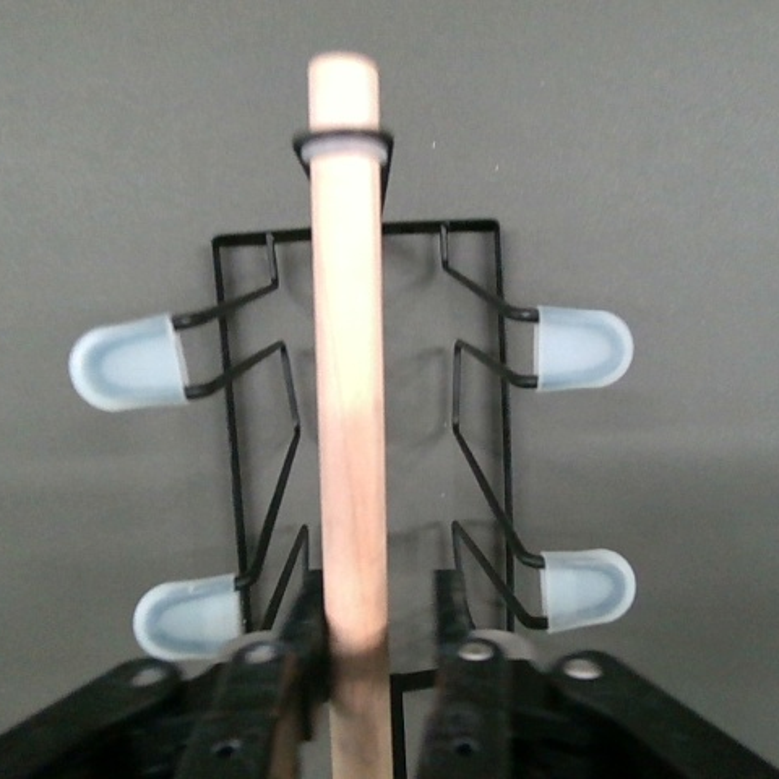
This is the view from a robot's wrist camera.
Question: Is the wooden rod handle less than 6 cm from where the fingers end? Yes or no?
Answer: No

